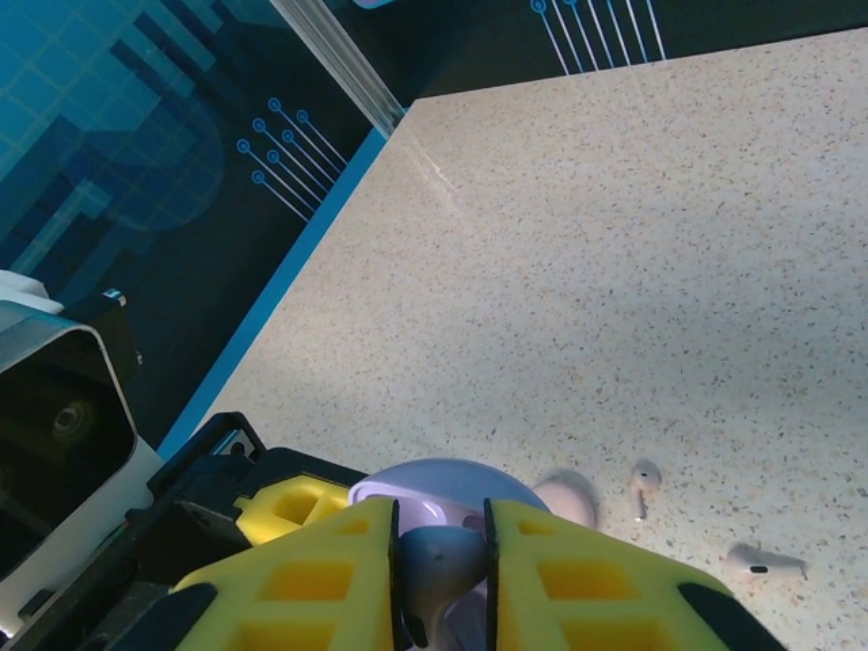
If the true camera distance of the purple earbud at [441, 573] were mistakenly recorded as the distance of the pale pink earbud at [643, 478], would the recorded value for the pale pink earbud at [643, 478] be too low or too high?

too low

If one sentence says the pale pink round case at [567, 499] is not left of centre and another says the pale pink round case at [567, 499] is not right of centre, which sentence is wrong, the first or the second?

the second

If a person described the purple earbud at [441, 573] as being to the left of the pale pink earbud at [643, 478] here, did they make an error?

no

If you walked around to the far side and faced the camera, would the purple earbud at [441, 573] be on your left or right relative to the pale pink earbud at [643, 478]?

right

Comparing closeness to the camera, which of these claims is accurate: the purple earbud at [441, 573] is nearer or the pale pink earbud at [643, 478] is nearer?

the purple earbud is nearer

